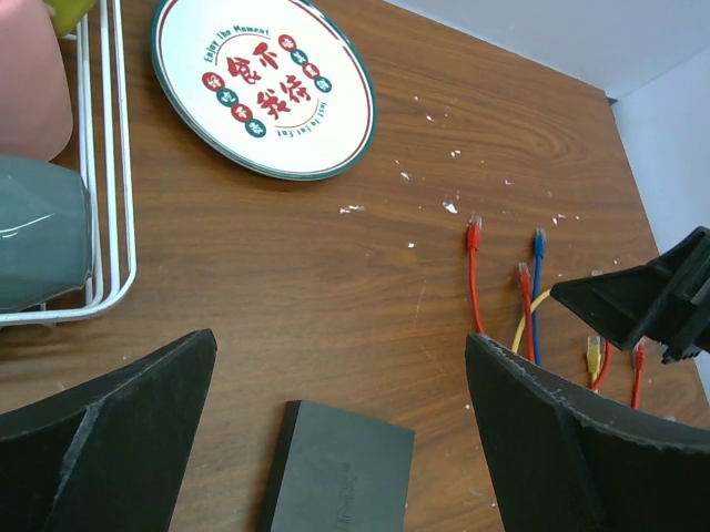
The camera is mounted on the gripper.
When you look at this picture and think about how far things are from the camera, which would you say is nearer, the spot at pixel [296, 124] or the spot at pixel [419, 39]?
the spot at pixel [296, 124]
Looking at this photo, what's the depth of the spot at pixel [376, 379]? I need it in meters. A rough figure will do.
roughly 0.36 meters
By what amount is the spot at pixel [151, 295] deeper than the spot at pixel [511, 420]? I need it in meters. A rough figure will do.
roughly 0.18 meters
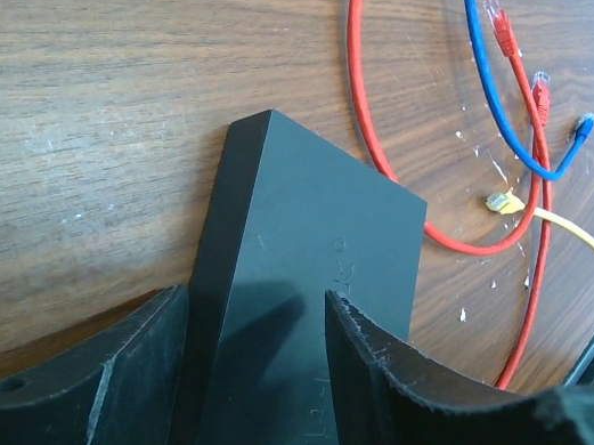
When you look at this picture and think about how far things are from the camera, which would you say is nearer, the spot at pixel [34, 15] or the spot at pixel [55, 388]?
the spot at pixel [55, 388]
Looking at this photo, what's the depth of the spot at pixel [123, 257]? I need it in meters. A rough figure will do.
roughly 0.14 meters
